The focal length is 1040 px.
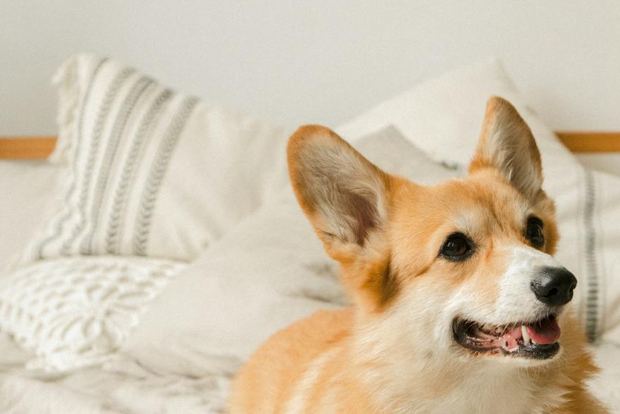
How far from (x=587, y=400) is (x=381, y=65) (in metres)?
1.97

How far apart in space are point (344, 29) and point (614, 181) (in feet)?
3.33

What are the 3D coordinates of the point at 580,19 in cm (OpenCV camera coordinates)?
(76, -53, 293)

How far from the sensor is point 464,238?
1.09m

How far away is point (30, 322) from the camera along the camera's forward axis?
7.19 feet

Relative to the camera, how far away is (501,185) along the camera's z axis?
117 cm

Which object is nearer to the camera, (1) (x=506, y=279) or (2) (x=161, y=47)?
(1) (x=506, y=279)

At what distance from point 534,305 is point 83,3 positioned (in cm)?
239

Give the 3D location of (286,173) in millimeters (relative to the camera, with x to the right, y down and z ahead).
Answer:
(-54, -75, 2418)

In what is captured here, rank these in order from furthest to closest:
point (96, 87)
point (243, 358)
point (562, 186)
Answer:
point (96, 87)
point (562, 186)
point (243, 358)

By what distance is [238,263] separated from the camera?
2.03 meters

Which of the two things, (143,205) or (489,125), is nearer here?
(489,125)

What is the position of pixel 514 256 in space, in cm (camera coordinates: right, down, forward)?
(21, 5, 103)

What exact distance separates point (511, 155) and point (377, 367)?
33cm

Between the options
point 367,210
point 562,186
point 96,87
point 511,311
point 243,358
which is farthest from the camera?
point 96,87

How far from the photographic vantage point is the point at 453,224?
1.10 metres

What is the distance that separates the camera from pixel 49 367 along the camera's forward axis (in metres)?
2.06

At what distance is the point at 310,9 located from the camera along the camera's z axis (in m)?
3.01

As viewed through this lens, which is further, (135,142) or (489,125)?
(135,142)

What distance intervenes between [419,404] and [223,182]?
1.46 m

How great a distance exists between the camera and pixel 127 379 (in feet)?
6.26

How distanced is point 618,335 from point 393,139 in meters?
0.64

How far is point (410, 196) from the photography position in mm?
1170
